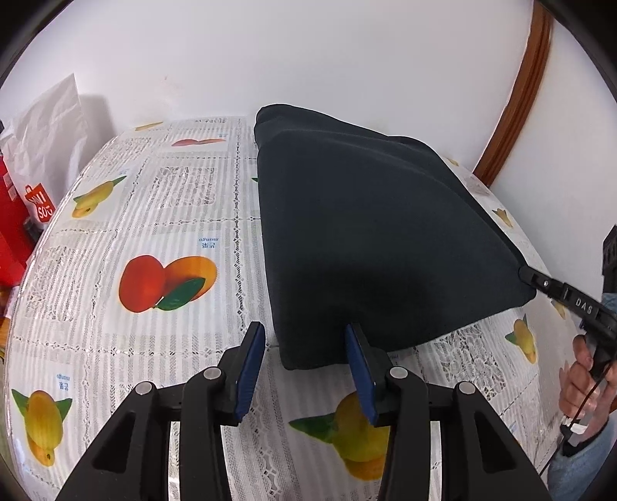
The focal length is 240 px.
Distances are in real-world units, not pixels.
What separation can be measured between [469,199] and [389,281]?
0.611 ft

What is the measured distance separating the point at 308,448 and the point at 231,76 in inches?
20.48

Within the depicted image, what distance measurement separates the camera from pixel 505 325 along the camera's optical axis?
200mm

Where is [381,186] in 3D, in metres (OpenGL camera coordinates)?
(0.064, 0.069, -0.185)

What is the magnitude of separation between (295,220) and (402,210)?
0.284 feet

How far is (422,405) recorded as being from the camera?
58 millimetres

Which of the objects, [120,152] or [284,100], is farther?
[284,100]

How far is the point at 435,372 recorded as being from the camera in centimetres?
15.4

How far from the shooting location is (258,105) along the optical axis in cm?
37.9

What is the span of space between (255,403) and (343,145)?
23.3cm

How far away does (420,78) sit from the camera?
14.07 inches

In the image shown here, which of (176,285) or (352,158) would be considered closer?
(176,285)

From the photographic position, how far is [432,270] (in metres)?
0.153

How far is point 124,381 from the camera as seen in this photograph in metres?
0.108

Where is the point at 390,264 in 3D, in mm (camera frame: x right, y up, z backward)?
(55, 2, -147)

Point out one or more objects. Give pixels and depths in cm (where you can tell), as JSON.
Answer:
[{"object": "fruit-print cloth", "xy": [162, 216], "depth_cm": 19.8}, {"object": "black folded garment", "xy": [378, 247], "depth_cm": 15.2}, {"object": "white paper bag", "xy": [46, 127]}]

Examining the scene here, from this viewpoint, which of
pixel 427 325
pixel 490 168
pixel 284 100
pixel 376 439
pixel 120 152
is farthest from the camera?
pixel 490 168

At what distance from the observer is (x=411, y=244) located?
0.159m
